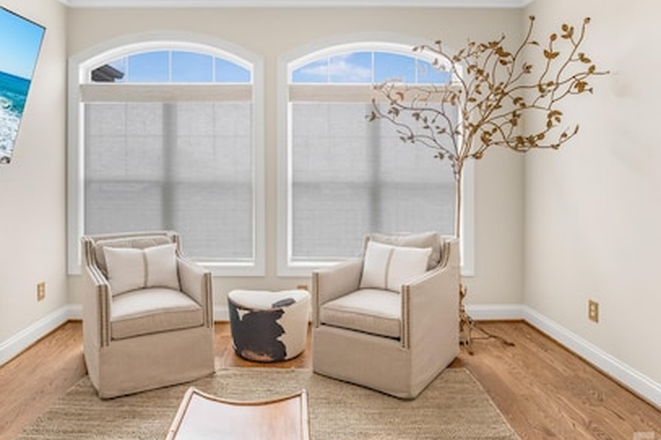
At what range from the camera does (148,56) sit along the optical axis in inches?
165

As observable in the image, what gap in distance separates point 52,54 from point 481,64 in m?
3.32

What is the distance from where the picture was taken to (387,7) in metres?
4.19

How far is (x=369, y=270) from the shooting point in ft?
11.4

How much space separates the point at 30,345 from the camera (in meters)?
3.56

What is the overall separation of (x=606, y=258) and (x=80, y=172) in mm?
3773

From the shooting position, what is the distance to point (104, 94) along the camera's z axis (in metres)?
4.09

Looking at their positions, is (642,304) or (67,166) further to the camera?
(67,166)

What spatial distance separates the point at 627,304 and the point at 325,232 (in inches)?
83.0

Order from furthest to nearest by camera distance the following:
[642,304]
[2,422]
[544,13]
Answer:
[544,13]
[642,304]
[2,422]

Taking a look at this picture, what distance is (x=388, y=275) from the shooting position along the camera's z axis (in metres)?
3.40

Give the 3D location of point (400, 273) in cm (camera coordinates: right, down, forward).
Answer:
(42, 32, 336)

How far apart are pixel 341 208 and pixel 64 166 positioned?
2.25m

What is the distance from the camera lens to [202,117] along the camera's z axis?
421 centimetres

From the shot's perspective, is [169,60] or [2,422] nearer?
[2,422]

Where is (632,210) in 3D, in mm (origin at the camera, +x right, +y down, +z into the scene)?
(1652, -64, 3121)

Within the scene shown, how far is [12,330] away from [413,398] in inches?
100

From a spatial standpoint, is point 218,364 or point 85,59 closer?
point 218,364

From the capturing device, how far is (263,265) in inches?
169

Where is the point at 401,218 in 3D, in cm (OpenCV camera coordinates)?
(57, -2, 445)

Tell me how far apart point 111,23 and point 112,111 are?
0.70 metres

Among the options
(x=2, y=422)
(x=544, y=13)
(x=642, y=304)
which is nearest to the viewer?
(x=2, y=422)

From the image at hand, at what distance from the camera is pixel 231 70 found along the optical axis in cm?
425
